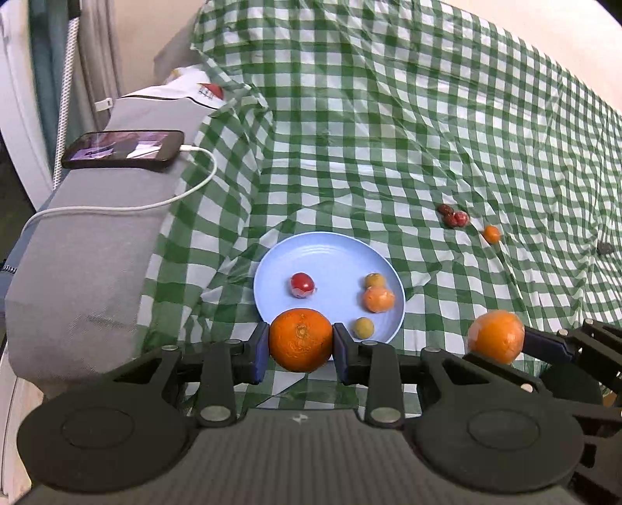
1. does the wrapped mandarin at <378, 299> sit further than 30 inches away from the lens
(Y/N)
N
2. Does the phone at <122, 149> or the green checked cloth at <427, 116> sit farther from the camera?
the green checked cloth
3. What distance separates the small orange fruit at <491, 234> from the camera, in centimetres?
48.3 centimetres
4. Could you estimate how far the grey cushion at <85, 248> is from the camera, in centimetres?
20.4 centimetres
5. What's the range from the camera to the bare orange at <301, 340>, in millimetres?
131 millimetres
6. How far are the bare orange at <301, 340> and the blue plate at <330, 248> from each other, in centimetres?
30.6 centimetres
